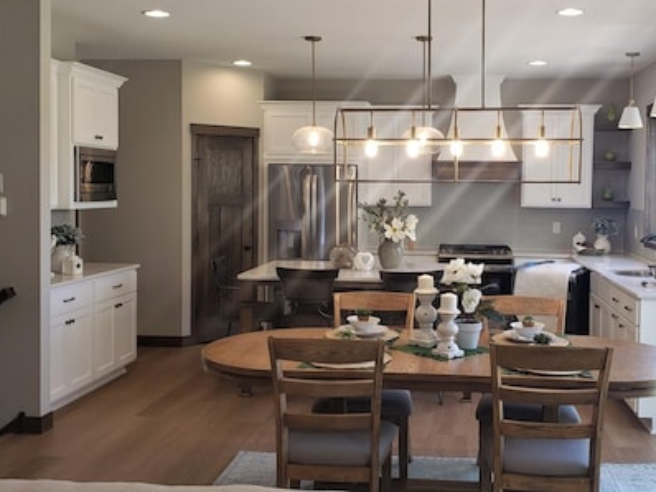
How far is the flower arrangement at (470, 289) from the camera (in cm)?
352.9
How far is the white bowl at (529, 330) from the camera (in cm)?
355.3
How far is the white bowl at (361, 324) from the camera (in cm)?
367.8
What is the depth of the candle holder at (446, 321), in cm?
350.4
